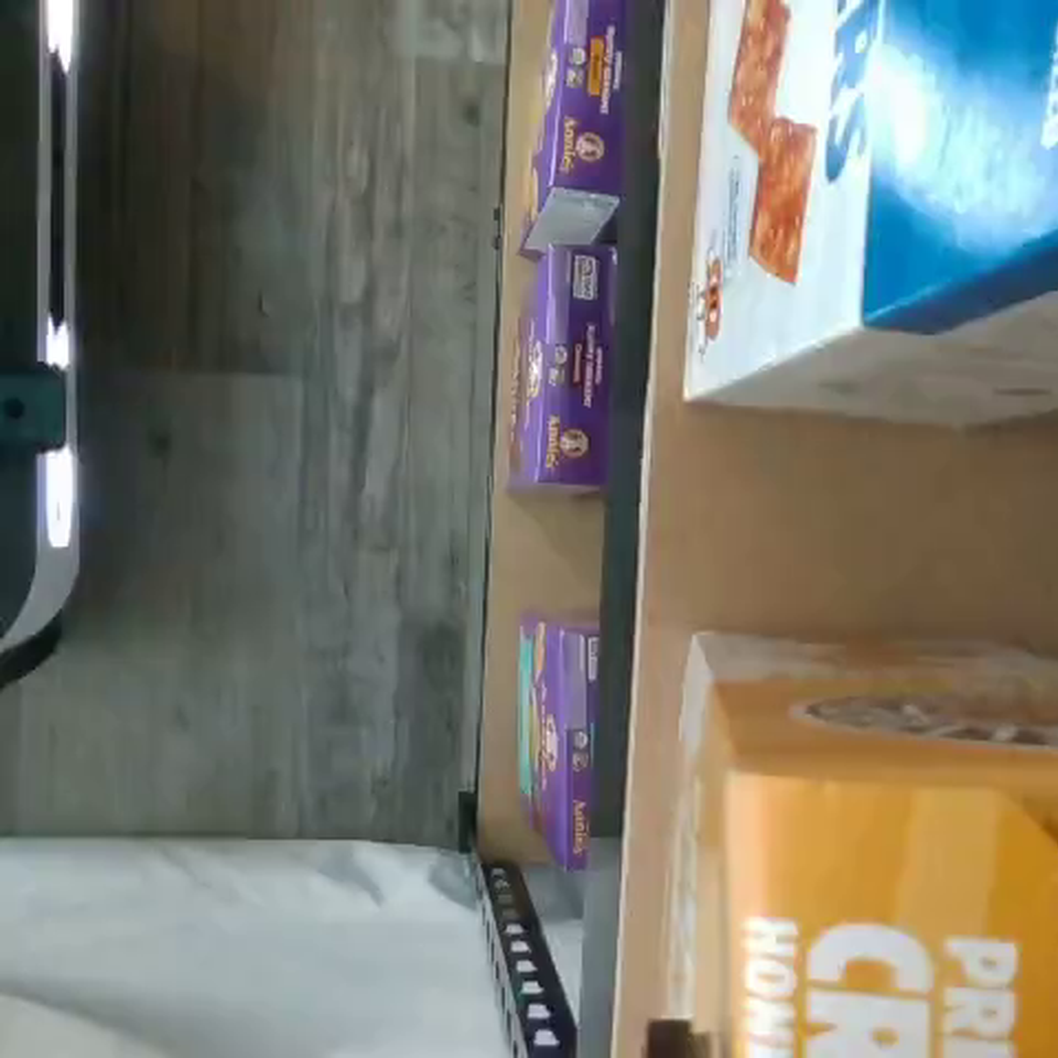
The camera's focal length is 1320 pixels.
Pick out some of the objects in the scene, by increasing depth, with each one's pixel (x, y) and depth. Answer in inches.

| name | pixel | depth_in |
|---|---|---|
| purple box | [558, 424] | 30.3 |
| purple box | [574, 170] | 30.3 |
| purple box | [565, 679] | 30.6 |
| white fabric sheet | [109, 948] | 36.9 |

